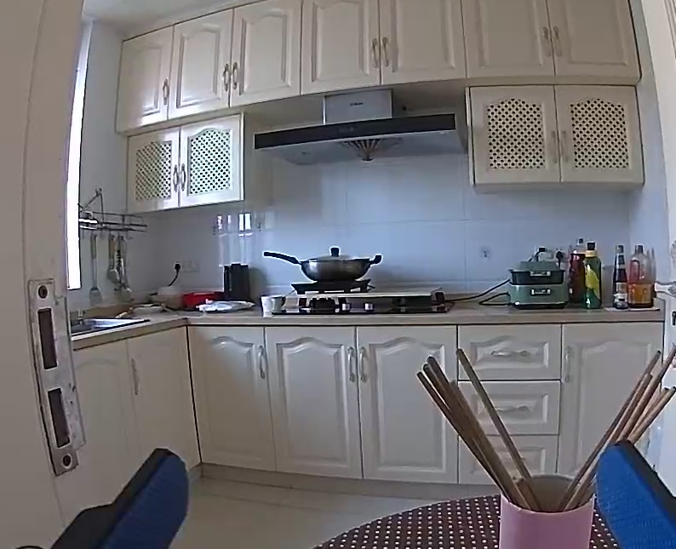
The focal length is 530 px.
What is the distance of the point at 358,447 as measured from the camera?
5.989 feet

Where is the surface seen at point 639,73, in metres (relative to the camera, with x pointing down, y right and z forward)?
(-0.723, 1.033, 1.557)

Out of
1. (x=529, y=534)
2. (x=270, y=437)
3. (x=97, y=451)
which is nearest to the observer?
(x=529, y=534)

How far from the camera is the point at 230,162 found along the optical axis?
2.018 metres

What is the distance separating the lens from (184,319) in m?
1.948

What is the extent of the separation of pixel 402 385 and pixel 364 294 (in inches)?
13.68

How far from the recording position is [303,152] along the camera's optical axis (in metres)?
1.992

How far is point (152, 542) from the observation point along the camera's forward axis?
88 mm

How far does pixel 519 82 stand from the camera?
1.727 m

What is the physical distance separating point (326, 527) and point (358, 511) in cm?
14.5

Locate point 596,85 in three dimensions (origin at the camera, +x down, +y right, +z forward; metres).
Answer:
(-0.692, 0.906, 1.668)

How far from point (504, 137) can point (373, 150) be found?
0.483 m

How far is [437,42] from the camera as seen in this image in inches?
68.87

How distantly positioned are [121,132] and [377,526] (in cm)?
205.8

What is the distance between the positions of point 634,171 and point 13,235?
1880 mm

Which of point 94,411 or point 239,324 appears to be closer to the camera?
point 94,411

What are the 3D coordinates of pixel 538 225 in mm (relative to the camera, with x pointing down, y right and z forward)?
(-191, 757, 1926)

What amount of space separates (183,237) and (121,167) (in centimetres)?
42.2

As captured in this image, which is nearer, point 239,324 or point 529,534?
point 529,534

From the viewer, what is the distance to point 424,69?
1.768m

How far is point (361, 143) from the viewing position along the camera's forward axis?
1.886m

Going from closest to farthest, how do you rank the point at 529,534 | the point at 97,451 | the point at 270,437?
the point at 529,534, the point at 97,451, the point at 270,437

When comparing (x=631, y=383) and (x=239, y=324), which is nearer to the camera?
(x=631, y=383)
